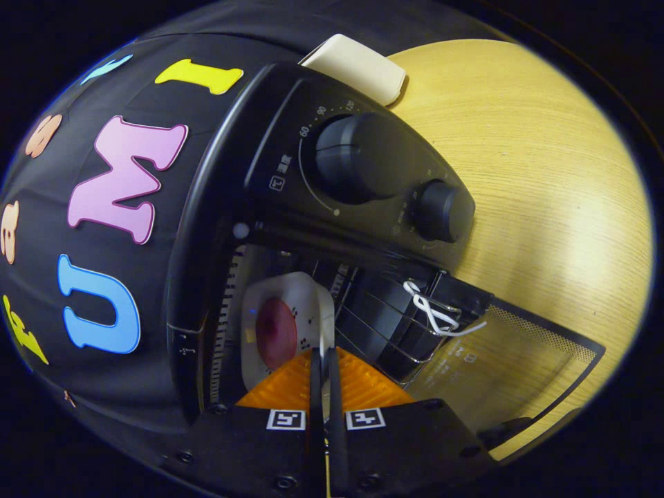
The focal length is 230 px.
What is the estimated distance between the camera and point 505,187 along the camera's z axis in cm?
15.0

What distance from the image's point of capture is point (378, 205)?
0.095 meters

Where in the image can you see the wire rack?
(376, 325)

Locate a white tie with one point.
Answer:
(431, 311)

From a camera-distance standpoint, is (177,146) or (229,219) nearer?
(229,219)

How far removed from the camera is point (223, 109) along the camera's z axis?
0.473 metres

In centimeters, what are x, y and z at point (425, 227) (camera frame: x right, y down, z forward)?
(4.9, -1.3, 11.1)

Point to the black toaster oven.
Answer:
(293, 138)

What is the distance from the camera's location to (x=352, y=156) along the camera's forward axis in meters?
0.067

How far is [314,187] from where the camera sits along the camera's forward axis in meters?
0.077

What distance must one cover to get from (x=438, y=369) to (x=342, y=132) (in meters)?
0.205

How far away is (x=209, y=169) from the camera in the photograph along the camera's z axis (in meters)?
0.059

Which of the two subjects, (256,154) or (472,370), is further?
(472,370)

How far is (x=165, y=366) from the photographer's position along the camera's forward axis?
1.532 ft

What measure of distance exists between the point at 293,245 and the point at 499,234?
0.555ft

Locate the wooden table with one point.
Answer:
(535, 173)

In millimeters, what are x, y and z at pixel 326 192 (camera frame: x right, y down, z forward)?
(-2, -24, 80)

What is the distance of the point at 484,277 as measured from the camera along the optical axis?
0.157 m

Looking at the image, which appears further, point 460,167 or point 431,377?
point 460,167

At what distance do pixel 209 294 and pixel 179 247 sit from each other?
0.022m

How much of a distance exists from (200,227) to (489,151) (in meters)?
0.245

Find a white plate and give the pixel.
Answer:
(286,304)
